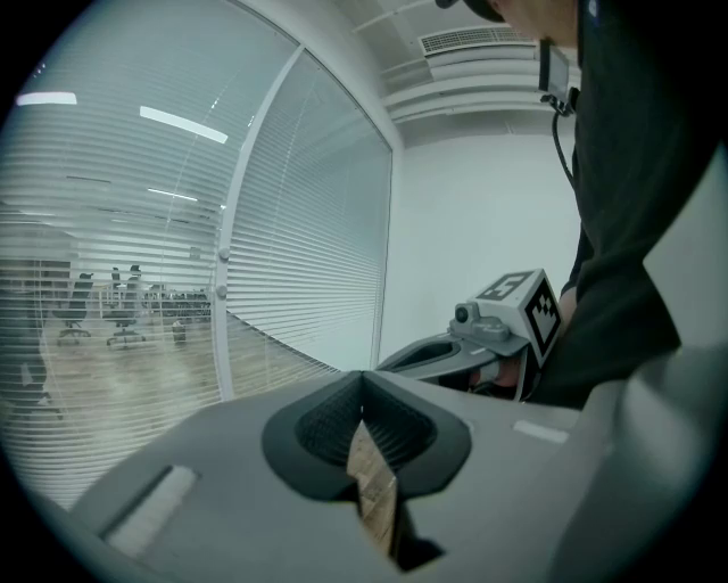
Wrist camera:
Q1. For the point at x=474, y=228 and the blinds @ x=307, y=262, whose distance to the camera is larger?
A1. The more distant is the point at x=474, y=228.

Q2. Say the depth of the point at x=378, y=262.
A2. Somewhere near 923 mm.

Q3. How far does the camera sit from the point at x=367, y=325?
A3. 886 mm or so.

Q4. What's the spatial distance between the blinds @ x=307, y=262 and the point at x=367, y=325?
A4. The distance is about 484 mm.

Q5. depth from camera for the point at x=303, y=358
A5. It's about 548 mm away.

